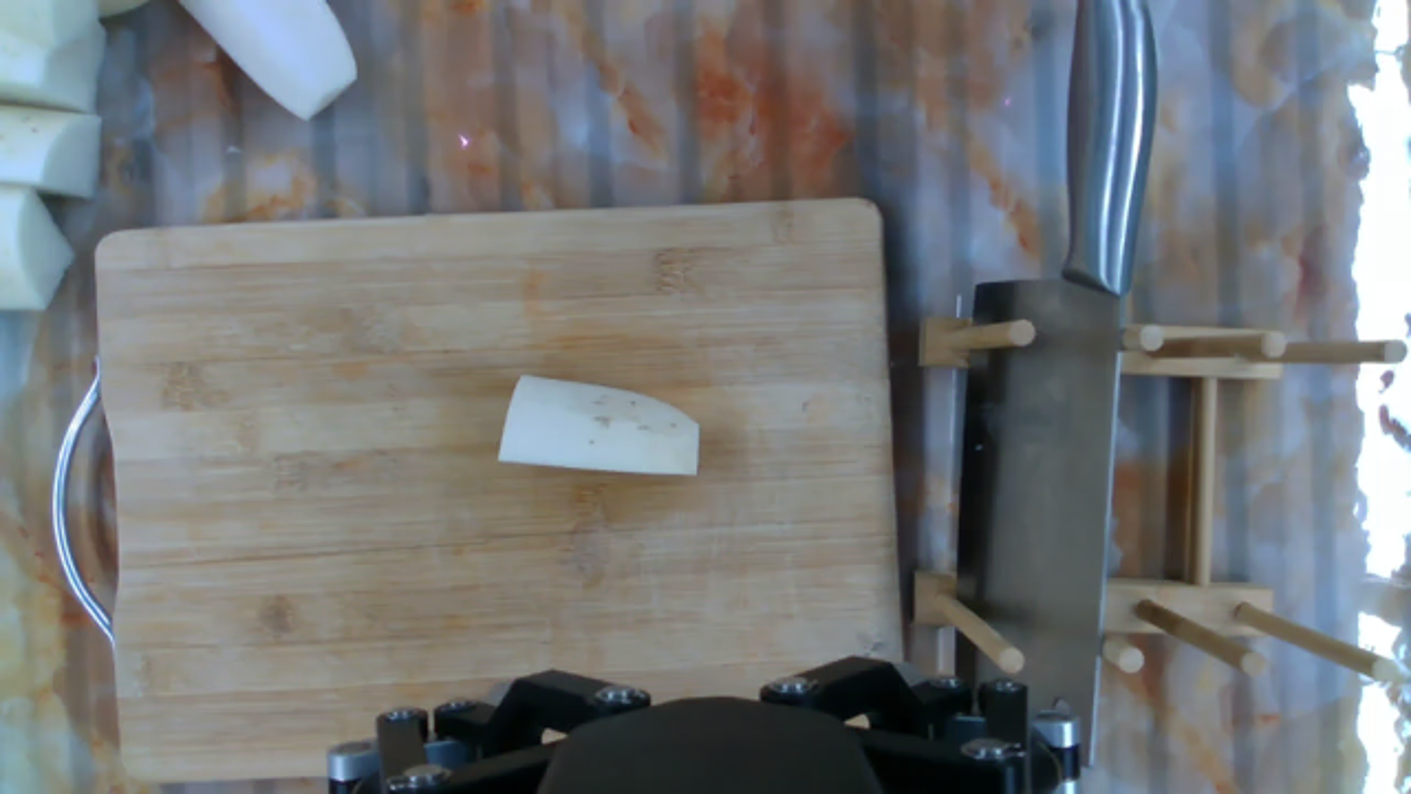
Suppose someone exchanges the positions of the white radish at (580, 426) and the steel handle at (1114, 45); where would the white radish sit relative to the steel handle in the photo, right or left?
Right.
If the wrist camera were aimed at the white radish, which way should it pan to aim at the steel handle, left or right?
Right.
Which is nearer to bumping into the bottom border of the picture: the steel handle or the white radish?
The white radish.
